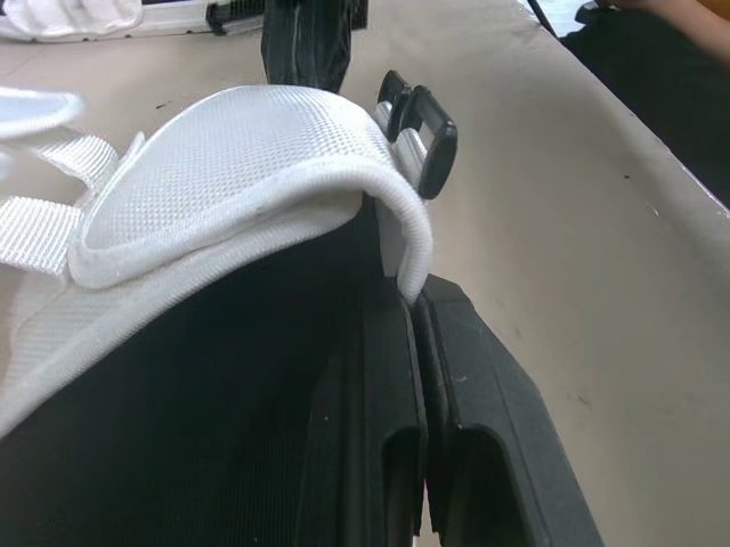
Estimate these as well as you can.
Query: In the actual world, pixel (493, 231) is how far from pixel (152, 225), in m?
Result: 0.115 m
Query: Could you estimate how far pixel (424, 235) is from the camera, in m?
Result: 0.078 m
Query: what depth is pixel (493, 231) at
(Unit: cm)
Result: 15.9 cm
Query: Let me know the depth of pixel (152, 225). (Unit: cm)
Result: 7.9 cm
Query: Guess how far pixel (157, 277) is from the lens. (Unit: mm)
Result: 78 mm
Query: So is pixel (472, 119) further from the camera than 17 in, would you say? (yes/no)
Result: no
